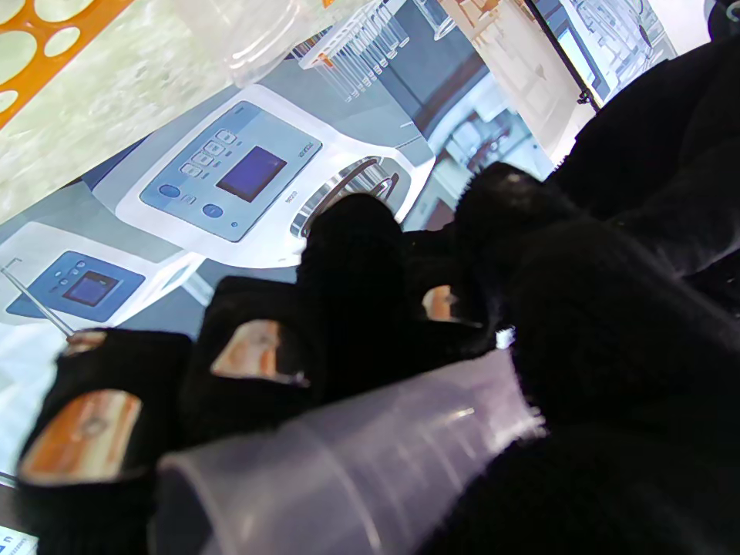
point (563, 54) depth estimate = 149.8 centimeters
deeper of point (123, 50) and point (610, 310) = Point (123, 50)
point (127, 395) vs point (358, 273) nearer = Point (127, 395)
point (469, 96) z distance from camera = 120.8 centimeters
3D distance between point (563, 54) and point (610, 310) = 173.6 centimeters
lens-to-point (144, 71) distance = 34.1 centimeters
